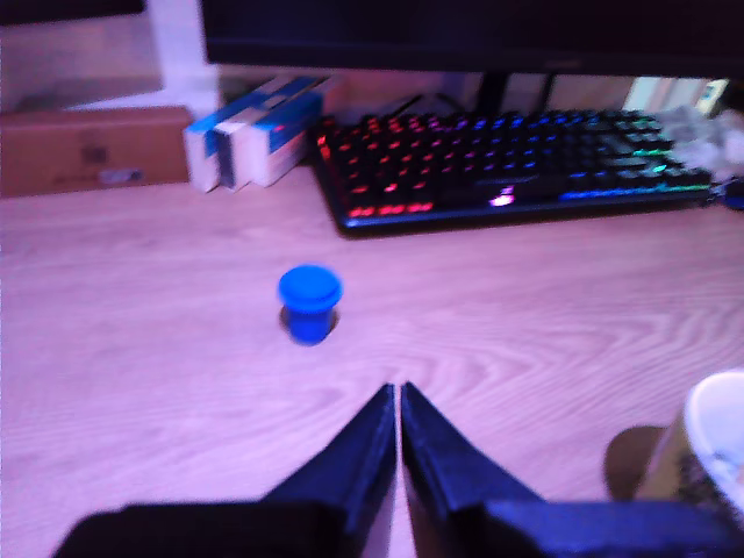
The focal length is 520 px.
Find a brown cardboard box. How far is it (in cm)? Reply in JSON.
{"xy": [65, 150], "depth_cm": 38.1}
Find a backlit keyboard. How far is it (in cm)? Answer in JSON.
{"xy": [409, 169], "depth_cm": 41.2}
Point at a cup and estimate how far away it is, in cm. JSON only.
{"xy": [695, 464], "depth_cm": 19.8}
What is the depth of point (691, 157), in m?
0.509
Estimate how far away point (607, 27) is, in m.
0.397
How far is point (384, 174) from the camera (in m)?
0.404
